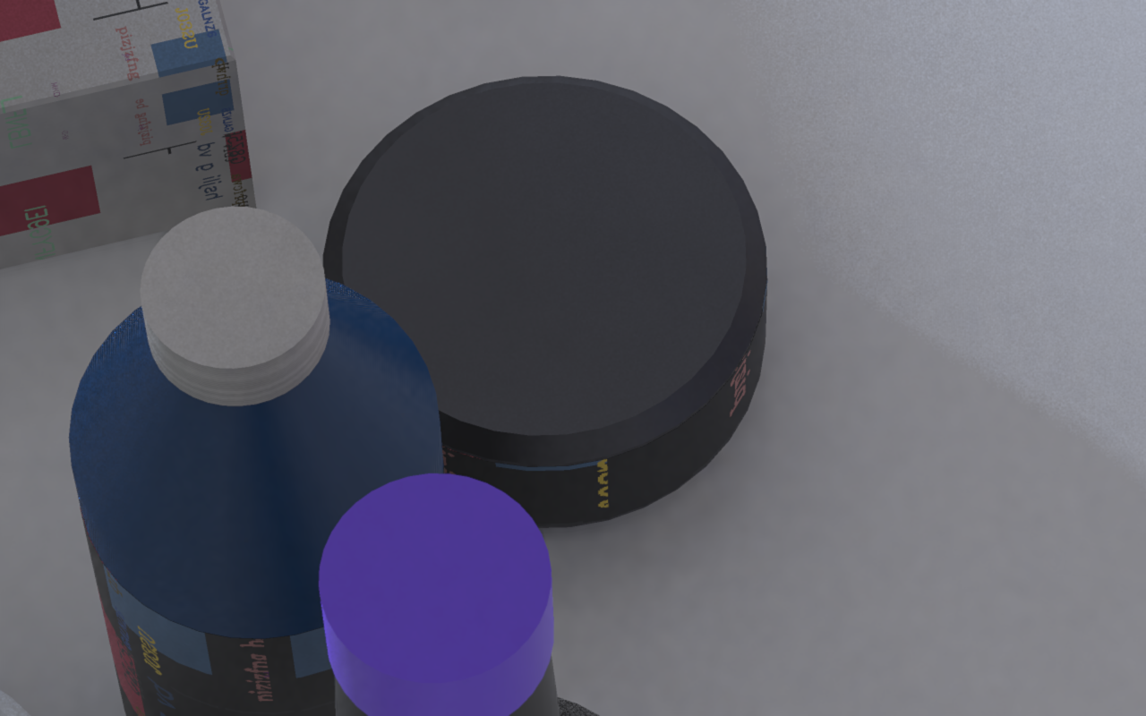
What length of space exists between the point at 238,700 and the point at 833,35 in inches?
8.77

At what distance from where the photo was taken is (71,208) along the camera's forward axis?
1.038 m

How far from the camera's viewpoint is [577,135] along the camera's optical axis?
3.359 feet

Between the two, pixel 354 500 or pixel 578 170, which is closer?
pixel 354 500

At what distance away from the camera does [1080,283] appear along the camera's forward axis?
1.047 m

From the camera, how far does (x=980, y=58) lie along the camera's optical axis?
3.515ft

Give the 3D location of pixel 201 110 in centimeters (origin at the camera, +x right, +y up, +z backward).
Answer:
(-7.1, 4.7, -101.9)

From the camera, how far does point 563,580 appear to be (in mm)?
1018

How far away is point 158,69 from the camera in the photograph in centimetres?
100.5

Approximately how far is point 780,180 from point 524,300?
76mm

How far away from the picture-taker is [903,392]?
3.399 feet

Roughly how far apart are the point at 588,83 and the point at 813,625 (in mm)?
114

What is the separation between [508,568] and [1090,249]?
0.385m

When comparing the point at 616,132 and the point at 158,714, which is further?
the point at 616,132

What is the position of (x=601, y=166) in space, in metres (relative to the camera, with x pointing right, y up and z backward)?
(0.005, 0.037, -1.021)

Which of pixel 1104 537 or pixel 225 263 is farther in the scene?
pixel 1104 537

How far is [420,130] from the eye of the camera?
102.5cm
